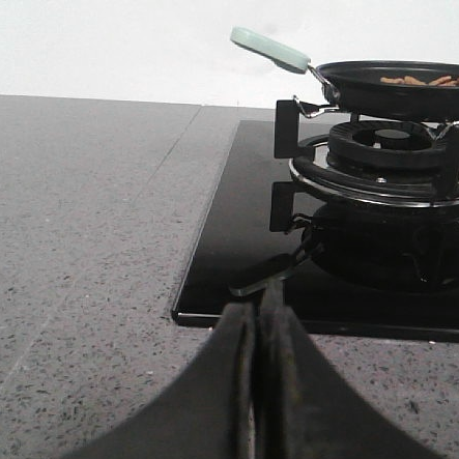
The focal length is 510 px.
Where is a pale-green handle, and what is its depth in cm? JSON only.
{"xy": [270, 49], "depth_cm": 37.8}
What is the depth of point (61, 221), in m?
0.354
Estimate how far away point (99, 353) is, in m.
0.228
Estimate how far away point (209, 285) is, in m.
0.277
